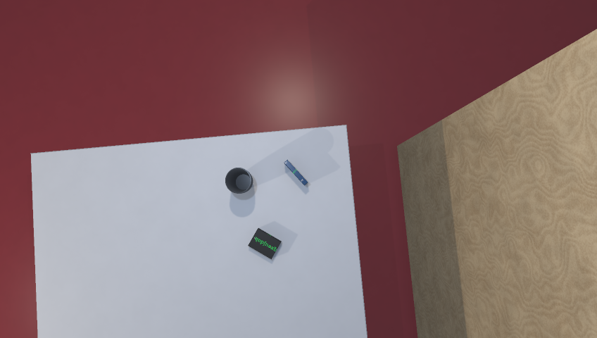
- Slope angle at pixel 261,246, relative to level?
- About 0°
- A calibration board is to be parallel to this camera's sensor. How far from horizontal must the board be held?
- About 4°
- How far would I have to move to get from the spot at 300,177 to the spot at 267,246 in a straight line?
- About 18.6 centimeters
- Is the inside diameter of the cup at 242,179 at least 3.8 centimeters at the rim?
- Yes
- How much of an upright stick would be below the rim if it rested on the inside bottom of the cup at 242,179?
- About 8.2 centimeters
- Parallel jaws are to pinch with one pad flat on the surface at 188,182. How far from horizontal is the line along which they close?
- About 90°
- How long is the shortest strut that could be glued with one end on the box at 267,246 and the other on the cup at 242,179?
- About 9.4 centimeters
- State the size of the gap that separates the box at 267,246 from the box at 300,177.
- About 14.7 centimeters
